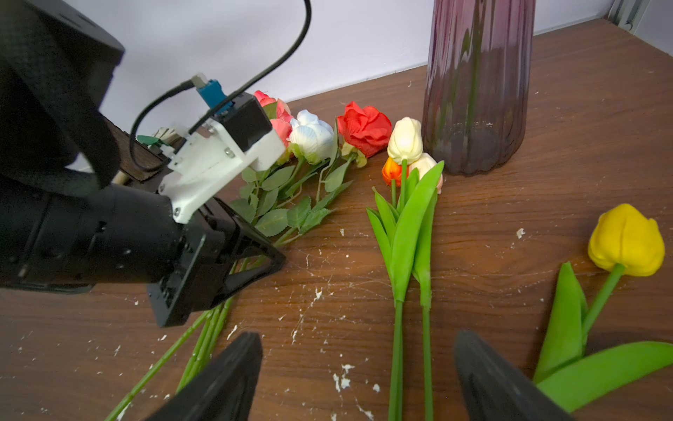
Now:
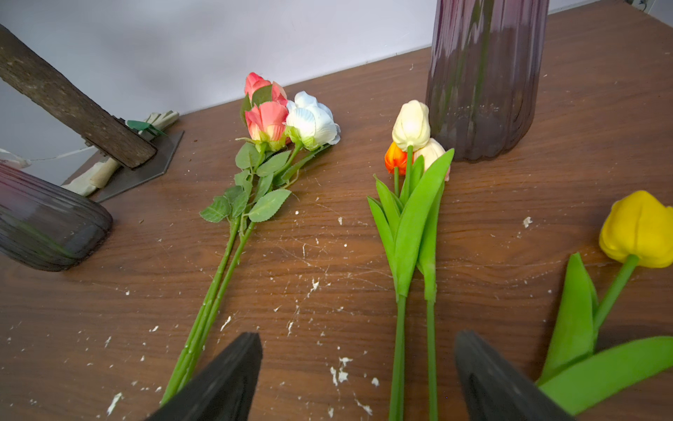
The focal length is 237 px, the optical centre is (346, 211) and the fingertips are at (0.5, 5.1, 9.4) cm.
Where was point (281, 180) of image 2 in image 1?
[286, 195]
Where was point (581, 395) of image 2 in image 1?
[571, 397]
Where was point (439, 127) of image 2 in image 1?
[435, 142]
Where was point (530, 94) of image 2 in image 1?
[521, 111]
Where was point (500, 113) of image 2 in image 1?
[493, 128]
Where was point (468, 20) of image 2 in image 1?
[460, 40]
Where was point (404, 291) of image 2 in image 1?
[401, 297]
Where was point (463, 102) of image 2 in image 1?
[458, 119]
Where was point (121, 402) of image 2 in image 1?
[130, 409]
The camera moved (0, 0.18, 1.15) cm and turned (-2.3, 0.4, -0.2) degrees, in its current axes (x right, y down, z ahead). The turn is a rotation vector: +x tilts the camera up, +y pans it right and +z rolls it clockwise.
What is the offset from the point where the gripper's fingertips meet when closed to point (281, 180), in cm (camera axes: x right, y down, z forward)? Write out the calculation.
Match in image 1: (286, 195)
Lens distortion: small
Without the rotation = (286, 195) rotated by (2.3, -0.4, 0.2) degrees = (284, 185)
Parallax in y = 185 - 180 = 5 px, too small to triangulate
Depth by eye ~ 32.0 cm
Right of the camera ~ -8.8 cm
Down from the camera ~ -3.9 cm
Offset = (right, down, depth) - fingertips = (-8.8, -3.9, 32.0) - (0.5, 5.1, 9.4) = (-9.3, -9.0, 22.6) cm
Between the fingers? no
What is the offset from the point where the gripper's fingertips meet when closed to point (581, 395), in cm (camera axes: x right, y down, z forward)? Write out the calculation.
Match in image 1: (571, 397)
Lens distortion: small
Without the rotation = (571, 397) rotated by (2.3, -0.4, 0.2) degrees = (561, 382)
Parallax in x = 561 - 581 = -20 px
Pixels from centre = 561 - 346 = 215 px
Depth = (focal length * move right - pixels from centre * move ahead) / parallax = (237 * 0 - 215 * 1.15) / (-20) = (0 - 247.25) / (-20) = -247.25 / (-20) = 12.4 cm
Right of the camera ~ 12.4 cm
Down from the camera ~ 9.1 cm
Offset = (right, down, depth) - fingertips = (12.4, 9.1, 12.4) - (0.5, 5.1, 9.4) = (11.9, 4.0, 3.0) cm
Between the fingers? no
